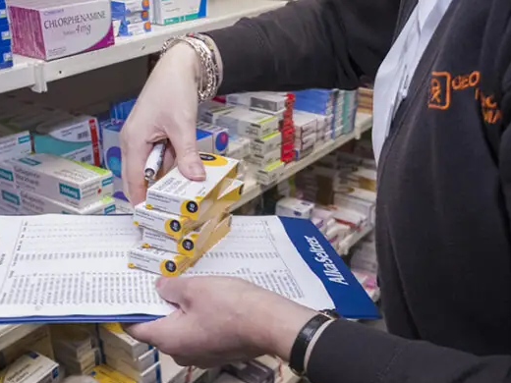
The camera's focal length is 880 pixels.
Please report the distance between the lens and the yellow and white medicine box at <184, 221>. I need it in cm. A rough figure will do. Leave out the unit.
66
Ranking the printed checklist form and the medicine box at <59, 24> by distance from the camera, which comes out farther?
medicine box
